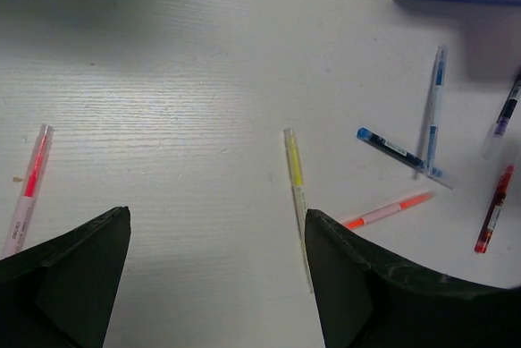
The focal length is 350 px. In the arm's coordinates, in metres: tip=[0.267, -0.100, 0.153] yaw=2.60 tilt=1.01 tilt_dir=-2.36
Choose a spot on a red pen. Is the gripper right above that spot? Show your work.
Red pen: at (498, 200)
Where the gripper would land: (157, 212)
Offset right in the picture ≈ 0.395 m
Offset up in the picture ≈ 0.011 m
Picture right, in the arm's axes = (cos(yaw), sin(yaw)) = (cos(2.60), sin(2.60)) = (-0.857, 0.516)
Picture up, in the arm's axes = (-sin(yaw), cos(yaw)) = (-0.516, -0.857)
Move = offset right × picture right + offset up × picture up = 0.395 × (-0.857, 0.516) + 0.011 × (-0.516, -0.857) = (-0.344, 0.194) m
Target = tip + move = (0.267, -0.100) + (-0.344, 0.194) = (-0.077, 0.094) m
Distance to move = √((-0.344)² + 0.194²) = 0.395 m
Lined up (within 0.02 m)? 0.395 ≥ 0.02, so no
